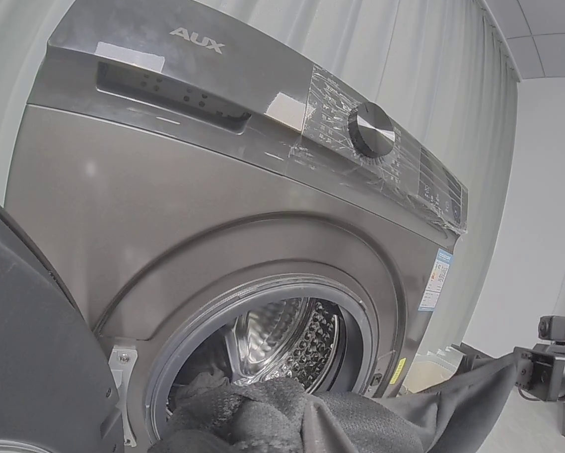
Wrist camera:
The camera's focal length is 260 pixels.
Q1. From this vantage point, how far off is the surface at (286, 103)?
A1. The surface at (286, 103) sits about 21.7 cm away.

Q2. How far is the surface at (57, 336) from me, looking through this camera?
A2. 8.8 cm, roughly.

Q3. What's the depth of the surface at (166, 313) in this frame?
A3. Roughly 21.1 cm.

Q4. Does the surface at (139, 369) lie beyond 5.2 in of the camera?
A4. yes

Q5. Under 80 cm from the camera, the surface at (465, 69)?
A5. no

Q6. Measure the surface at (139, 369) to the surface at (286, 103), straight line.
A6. Roughly 27.5 cm.

